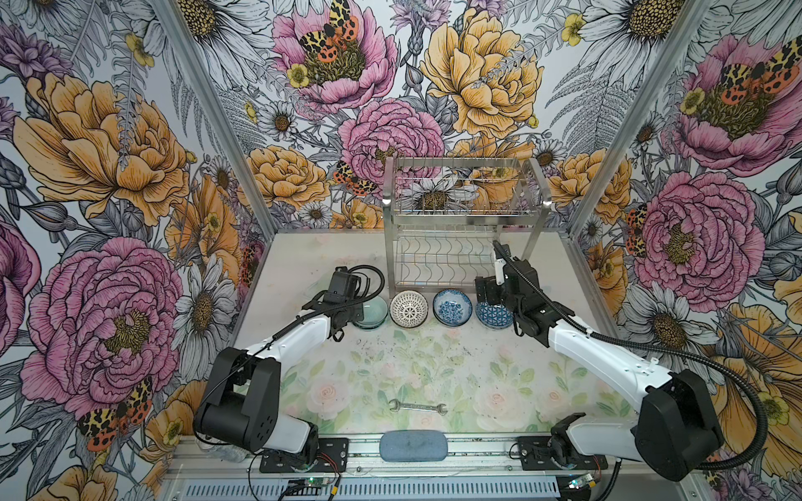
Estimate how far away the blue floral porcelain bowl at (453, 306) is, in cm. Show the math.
Edge pixels: (439, 292), (467, 320)
Physical size: about 11.7 cm
Size in pixels = sqrt((467 - 439)^2 + (320 - 292)^2) = 40 px
Focal length: about 320 px
Distance = focal length * physical size / size in pixels = 320 * 11.7 / 40 = 93.6 cm
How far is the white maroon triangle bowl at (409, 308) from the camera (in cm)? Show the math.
Edge pixels: (395, 294), (423, 323)
Physical size: about 11.8 cm
Size in pixels = sqrt((423 - 395)^2 + (323 - 294)^2) = 40 px
Distance = focal length * physical size / size in pixels = 320 * 11.8 / 40 = 94.4 cm
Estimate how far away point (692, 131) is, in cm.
76.0
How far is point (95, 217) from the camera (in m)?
0.563
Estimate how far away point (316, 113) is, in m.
0.919
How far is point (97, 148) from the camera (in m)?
0.565
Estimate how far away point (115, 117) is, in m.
0.602
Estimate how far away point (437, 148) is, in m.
1.010
